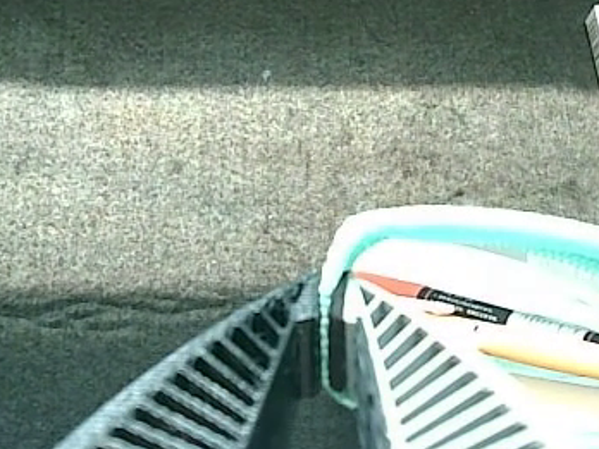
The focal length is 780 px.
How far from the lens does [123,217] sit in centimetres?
33.6

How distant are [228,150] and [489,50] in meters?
0.124

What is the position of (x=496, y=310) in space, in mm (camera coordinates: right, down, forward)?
(41, 18, 159)

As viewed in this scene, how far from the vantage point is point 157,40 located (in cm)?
35.4

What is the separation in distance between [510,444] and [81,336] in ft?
0.845

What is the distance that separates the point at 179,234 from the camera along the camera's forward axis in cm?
33.2

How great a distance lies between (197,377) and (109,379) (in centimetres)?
22.0

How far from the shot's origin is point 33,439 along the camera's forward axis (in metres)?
0.317

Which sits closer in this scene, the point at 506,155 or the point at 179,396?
the point at 179,396

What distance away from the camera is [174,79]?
34.9 cm

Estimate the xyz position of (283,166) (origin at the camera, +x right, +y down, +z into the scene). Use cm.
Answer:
(-0.7, -2.5, 33.5)

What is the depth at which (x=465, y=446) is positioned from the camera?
0.312 feet

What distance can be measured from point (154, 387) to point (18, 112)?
10.79 inches

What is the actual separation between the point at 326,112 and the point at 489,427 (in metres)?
0.253

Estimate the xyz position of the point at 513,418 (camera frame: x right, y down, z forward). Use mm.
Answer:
(27, 25, 97)

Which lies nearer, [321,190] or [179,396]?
[179,396]

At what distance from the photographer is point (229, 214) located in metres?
0.332

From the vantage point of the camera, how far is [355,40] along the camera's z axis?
346mm

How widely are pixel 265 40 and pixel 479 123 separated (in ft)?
0.335

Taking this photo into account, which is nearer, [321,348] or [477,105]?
[321,348]

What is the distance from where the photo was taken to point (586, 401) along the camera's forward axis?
0.158 meters
